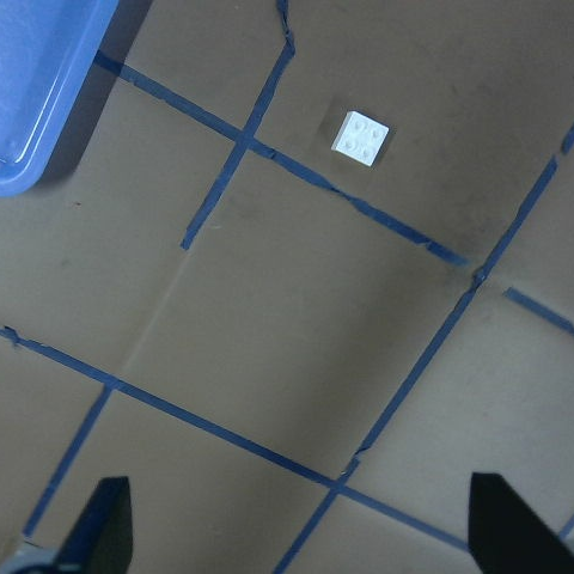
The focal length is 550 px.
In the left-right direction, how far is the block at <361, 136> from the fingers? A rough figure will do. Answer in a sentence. The lateral move that lines the hand up with the block at <361, 136> is 0.07 m to the right.
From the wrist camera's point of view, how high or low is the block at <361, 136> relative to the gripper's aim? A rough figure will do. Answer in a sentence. Aligning the fingers with the block at <361, 136>, as seen in the wrist camera, takes a vertical move of 0.15 m up.
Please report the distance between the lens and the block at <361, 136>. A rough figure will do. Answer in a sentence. From the viewpoint of this photo, the block at <361, 136> is 0.43 m away.
